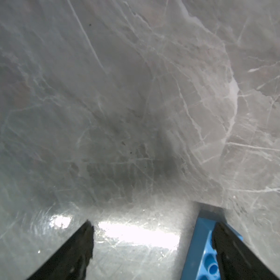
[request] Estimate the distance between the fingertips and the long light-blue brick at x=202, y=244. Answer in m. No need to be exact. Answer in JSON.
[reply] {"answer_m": 0.05}
